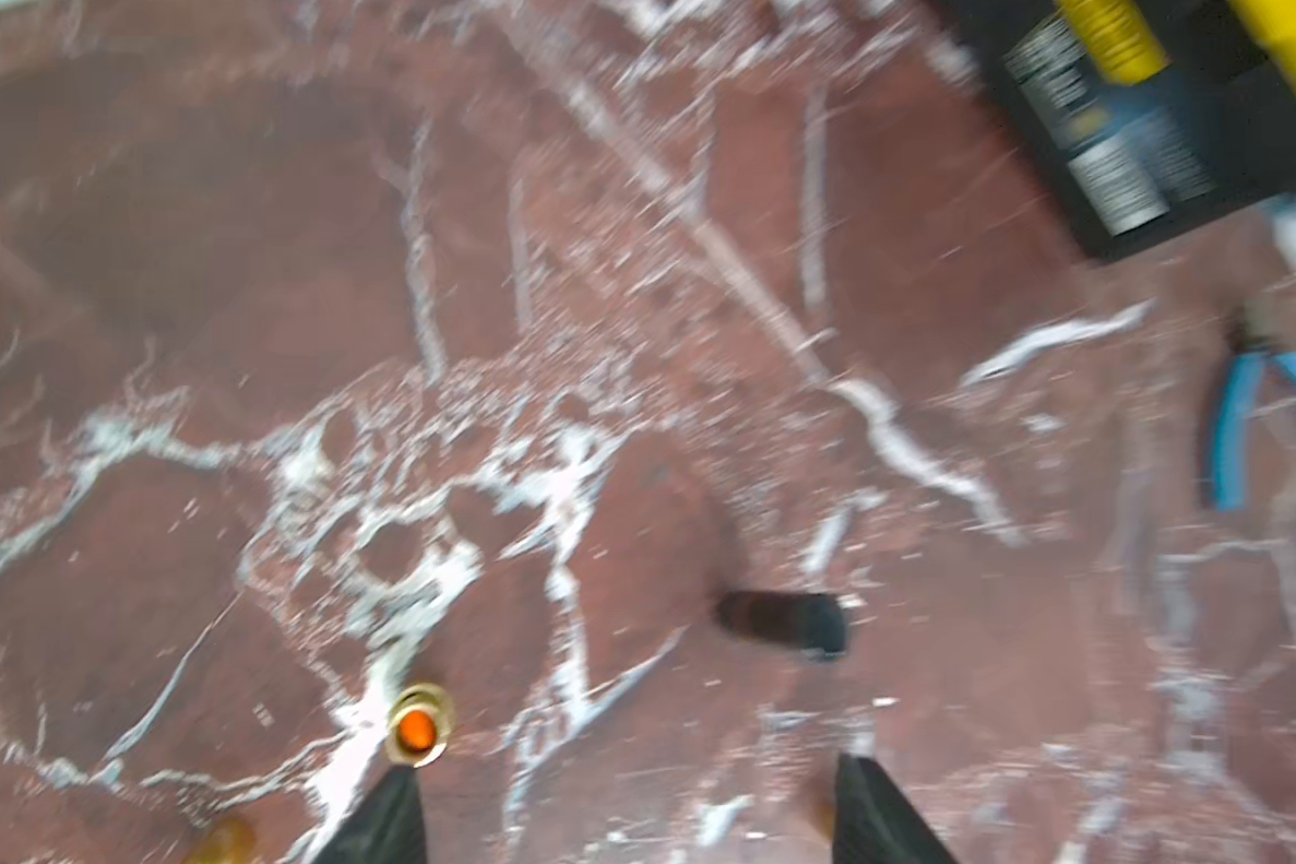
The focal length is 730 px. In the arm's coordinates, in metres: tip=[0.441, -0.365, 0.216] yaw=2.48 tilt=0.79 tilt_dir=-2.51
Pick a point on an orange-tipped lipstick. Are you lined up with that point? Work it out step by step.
Orange-tipped lipstick: pixel (421, 729)
Where the gripper would land if lowered vertically: (490, 664)
Error right in the image ≈ -0.024 m
Error up in the image ≈ -0.013 m
Image right, in the arm's axes = (cos(yaw), sin(yaw)) = (cos(2.48), sin(2.48)) = (-0.789, 0.614)
Image up, in the arm's axes = (-sin(yaw), cos(yaw)) = (-0.614, -0.789)
Move = error right × image right + error up × image up = -0.024 × (-0.789, 0.614) + (-0.013) × (-0.614, -0.789) = (0.027, -0.004) m
Target = tip + move = (0.441, -0.365) + (0.027, -0.004) = (0.468, -0.369) m
Distance to move = √(0.027² + (-0.004)²) = 0.027 m
Lined up (within 0.02 m)? 0.027 ≥ 0.02, so no
